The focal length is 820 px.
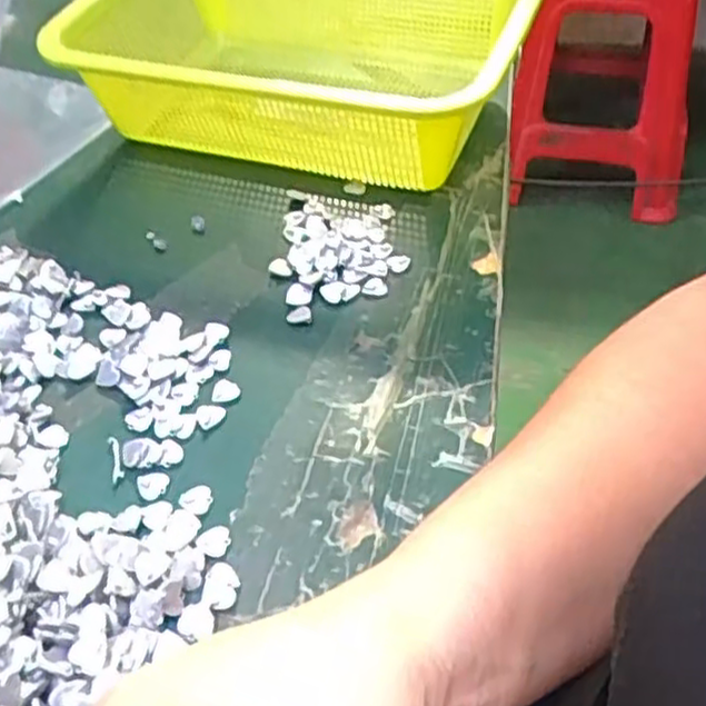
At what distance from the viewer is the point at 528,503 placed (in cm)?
23.7

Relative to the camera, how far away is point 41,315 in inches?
15.49

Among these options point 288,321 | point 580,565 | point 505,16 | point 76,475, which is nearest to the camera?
point 580,565

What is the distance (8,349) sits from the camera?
0.373m

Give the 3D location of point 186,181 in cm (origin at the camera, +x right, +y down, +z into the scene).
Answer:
(-9.7, -10.0, 47.9)

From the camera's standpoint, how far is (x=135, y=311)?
15.75 inches

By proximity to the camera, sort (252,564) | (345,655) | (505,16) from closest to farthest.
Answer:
(345,655)
(252,564)
(505,16)

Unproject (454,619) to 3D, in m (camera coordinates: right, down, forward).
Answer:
(0.025, 0.065, 0.199)

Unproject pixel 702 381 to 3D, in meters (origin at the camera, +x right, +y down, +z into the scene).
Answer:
(0.119, 0.010, 0.277)

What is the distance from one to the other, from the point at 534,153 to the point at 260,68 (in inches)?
42.46

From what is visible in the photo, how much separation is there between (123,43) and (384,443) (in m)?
0.325

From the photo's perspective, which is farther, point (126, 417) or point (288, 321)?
point (288, 321)

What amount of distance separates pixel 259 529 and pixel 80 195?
25.1 cm

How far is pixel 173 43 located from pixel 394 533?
1.291 ft

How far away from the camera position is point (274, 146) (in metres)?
0.461

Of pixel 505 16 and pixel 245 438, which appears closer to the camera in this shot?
pixel 245 438

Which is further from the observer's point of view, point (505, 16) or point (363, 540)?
point (505, 16)

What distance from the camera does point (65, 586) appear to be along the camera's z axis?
11.39 inches

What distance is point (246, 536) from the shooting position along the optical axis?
313 mm

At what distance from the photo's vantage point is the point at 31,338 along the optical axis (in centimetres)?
38.1

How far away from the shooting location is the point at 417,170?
1.450ft

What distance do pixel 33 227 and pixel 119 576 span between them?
232mm

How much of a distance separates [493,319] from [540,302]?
114.9cm
